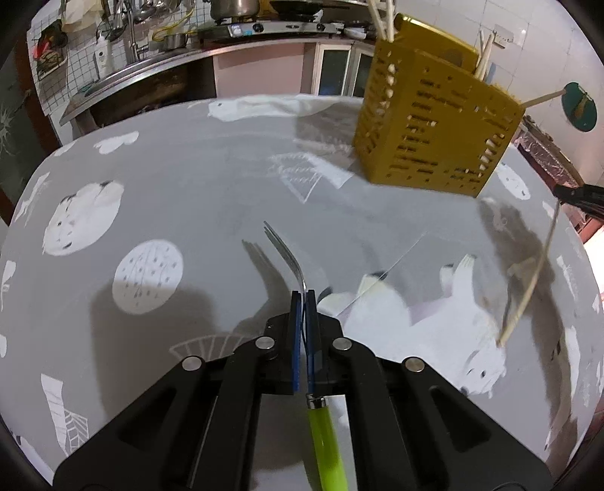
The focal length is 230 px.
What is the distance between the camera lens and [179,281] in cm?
13.8

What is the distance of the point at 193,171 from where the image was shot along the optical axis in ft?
0.640

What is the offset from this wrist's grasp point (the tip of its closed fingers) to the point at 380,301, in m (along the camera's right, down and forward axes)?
(0.052, 0.005, 0.015)

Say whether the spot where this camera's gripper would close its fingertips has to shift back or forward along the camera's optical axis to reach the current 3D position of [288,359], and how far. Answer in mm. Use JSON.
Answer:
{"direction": "back", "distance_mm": 57}

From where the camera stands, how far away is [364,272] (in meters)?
0.156

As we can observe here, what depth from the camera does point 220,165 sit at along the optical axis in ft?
0.658

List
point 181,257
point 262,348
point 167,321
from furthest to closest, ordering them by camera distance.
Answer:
point 181,257, point 167,321, point 262,348

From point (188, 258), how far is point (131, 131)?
247mm

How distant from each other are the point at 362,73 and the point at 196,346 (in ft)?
5.212

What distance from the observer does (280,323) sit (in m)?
0.095

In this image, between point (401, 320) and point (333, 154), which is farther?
point (333, 154)

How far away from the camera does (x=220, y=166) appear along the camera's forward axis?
0.200 meters

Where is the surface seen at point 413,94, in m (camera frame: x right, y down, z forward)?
(0.083, -0.109, 0.134)

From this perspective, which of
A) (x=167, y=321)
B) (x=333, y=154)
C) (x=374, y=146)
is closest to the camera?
(x=167, y=321)

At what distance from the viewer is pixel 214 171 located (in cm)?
19.6

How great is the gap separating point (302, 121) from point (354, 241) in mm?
171

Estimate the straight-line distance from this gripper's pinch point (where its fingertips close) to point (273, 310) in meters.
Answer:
0.019

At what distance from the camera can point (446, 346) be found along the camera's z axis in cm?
12.7

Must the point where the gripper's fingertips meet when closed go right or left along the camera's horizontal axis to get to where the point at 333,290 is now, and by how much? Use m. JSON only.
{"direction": "right", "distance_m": 0.021}

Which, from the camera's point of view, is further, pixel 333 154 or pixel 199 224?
pixel 333 154

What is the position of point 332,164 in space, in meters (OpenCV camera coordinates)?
(0.029, -0.073, 0.215)

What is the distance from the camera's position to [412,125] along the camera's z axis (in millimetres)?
158

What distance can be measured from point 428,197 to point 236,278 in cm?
19.2

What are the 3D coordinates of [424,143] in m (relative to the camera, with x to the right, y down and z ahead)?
(0.107, -0.085, 0.171)

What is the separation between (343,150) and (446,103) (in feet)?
0.394

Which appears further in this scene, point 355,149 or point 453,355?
point 355,149

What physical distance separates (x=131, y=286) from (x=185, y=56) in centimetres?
88.0
